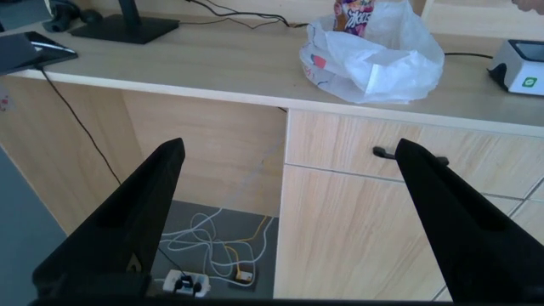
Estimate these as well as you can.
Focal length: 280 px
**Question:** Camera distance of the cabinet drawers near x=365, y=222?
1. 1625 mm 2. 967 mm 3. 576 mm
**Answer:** 3

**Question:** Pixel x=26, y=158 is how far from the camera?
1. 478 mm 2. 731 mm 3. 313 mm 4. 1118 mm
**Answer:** 2

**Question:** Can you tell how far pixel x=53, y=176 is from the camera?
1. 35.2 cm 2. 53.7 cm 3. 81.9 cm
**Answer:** 3

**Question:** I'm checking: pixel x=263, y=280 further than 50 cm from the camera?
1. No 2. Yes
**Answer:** 2

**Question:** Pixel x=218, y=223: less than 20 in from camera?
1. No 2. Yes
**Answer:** 1

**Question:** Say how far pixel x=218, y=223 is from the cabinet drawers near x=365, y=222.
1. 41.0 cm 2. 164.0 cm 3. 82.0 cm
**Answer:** 3

